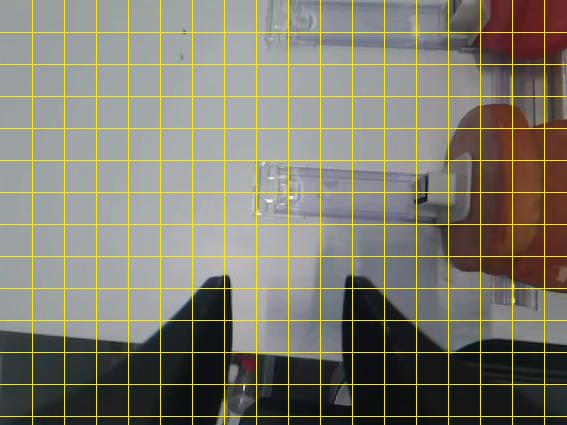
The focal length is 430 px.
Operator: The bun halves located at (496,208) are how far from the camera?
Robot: I'd say 21.3 centimetres.
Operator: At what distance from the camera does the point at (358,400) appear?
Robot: The camera is 10.1 centimetres from the point at (358,400).
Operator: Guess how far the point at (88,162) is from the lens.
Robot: The camera is 31.8 centimetres from the point at (88,162).
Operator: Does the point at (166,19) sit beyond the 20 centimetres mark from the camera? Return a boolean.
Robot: True
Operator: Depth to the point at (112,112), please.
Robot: Depth: 32.3 centimetres.
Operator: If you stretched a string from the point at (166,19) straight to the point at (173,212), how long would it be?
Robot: Around 14.8 centimetres, point to point.
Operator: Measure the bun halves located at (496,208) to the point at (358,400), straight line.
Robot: That's roughly 14.6 centimetres.
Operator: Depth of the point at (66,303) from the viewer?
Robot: I'd estimate 30.6 centimetres.
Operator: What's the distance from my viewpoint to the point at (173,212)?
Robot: Somewhere near 31.0 centimetres.
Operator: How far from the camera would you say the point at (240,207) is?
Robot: It's roughly 30.8 centimetres from the lens.
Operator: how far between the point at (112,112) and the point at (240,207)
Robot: I get 12.0 centimetres.
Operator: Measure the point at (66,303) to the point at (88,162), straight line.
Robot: About 10.1 centimetres, straight-line.
